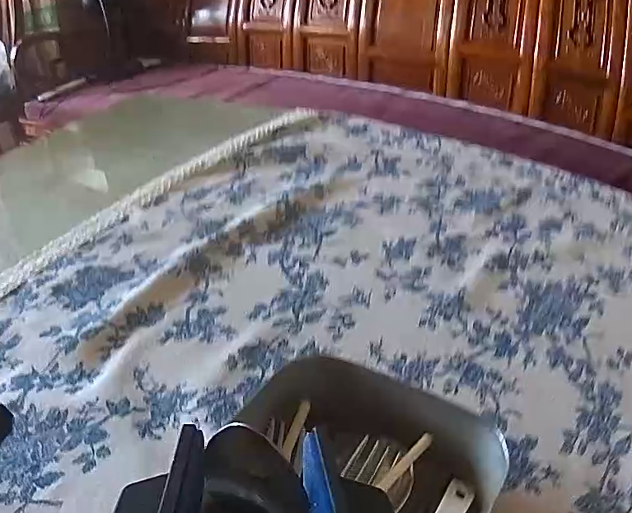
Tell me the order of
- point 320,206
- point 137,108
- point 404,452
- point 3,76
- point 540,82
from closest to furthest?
1. point 404,452
2. point 320,206
3. point 137,108
4. point 540,82
5. point 3,76

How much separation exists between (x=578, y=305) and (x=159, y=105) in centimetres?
73.9

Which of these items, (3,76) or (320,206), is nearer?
(320,206)

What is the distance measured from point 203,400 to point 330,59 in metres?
1.306

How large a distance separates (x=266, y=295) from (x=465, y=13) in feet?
3.630

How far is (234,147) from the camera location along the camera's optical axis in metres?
0.628

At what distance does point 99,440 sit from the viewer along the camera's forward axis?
26.6cm

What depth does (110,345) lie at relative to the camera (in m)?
0.336

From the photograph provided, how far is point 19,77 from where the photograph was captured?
142.8 centimetres

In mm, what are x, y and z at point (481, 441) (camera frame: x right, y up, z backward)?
(80, -84, -218)

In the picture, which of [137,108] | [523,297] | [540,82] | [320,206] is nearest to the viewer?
[523,297]

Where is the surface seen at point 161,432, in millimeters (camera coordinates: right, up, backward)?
(-90, -103, -275)

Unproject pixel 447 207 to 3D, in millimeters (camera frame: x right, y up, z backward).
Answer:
(132, 51, -500)

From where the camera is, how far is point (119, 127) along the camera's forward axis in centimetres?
76.3

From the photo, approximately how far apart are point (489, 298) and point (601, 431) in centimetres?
13.9

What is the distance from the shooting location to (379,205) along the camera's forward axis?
501mm

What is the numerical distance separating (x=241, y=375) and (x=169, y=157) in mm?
400

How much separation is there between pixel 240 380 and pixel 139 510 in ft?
0.755

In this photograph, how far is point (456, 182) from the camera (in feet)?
1.802

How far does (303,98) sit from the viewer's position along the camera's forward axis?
1197mm

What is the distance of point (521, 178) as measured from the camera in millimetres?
565

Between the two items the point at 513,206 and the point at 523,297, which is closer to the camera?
the point at 523,297

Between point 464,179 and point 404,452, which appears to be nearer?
point 404,452
